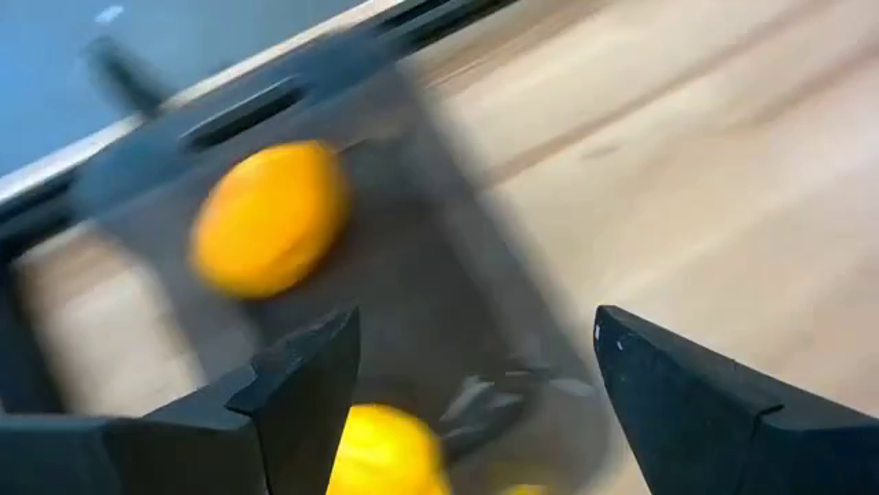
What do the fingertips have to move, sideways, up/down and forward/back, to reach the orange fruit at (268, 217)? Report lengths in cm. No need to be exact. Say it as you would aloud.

nine centimetres to the left, then zero centimetres up, then nine centimetres forward

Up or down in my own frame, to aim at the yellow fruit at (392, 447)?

down

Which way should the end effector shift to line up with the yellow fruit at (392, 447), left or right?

left

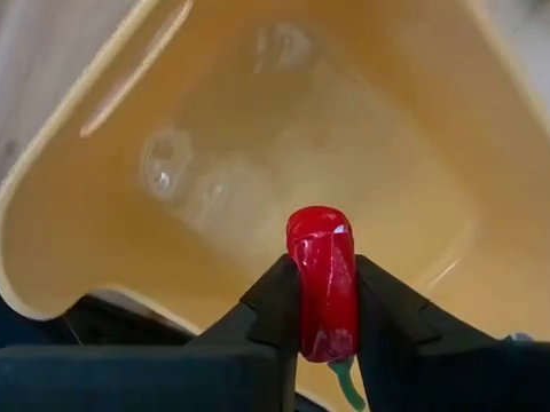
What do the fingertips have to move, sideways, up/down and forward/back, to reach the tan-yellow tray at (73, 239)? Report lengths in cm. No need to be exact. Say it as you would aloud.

nine centimetres to the left, then zero centimetres up, then two centimetres forward

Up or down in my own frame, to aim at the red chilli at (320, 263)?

up

